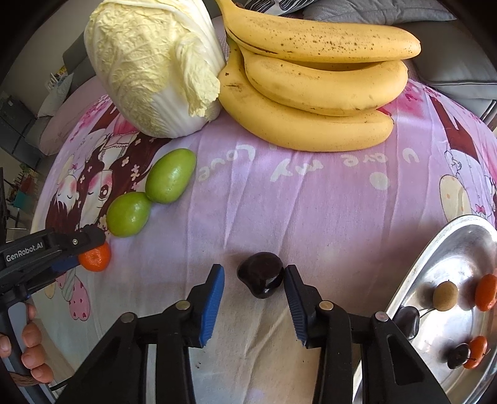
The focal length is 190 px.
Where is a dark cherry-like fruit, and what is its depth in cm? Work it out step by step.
Location: (261, 274)
Edge pixels: (247, 287), (279, 258)
Size in pixels = sqrt((279 - 247)^2 + (287 - 258)^2) = 43 px
Real size: about 2.8 cm
Depth = focal length * real size / size in pixels = 190 * 2.8 / 43 = 12.4 cm
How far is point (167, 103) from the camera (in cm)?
11.9
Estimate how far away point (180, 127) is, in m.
0.157
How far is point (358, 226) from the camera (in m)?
0.125
